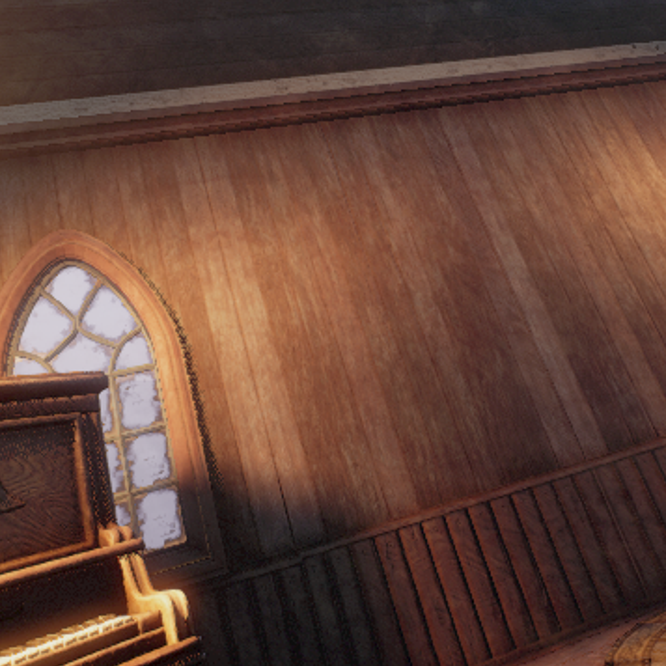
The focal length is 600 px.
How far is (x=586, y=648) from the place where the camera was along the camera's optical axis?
11.5 feet

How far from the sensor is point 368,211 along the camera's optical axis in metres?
4.38

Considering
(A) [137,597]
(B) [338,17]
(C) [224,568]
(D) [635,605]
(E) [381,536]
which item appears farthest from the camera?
(B) [338,17]

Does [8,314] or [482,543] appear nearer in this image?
[8,314]

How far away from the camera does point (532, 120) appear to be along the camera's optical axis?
504cm

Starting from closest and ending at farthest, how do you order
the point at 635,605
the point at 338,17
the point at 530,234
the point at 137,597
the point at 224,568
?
the point at 137,597
the point at 224,568
the point at 635,605
the point at 530,234
the point at 338,17

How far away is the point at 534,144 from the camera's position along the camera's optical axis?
4960mm

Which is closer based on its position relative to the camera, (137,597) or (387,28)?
(137,597)

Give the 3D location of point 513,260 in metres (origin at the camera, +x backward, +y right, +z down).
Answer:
(-4.54, 1.33, -0.56)

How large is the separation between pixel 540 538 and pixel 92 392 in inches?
111

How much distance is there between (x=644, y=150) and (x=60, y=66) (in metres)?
4.85

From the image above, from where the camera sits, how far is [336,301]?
13.4 ft

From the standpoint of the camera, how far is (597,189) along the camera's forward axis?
195 inches

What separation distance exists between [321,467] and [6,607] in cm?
203

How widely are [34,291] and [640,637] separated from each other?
3.92m

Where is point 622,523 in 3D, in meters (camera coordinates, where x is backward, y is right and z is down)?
(-4.04, 1.79, 1.17)

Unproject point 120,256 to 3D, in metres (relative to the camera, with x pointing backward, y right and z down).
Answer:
(-3.74, -1.39, -0.50)

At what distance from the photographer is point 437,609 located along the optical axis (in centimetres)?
360

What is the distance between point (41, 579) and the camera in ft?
6.76

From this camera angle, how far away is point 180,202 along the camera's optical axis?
13.3 feet

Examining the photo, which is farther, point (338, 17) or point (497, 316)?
point (338, 17)

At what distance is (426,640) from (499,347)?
1.87 m

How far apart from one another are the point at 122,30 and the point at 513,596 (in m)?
4.82
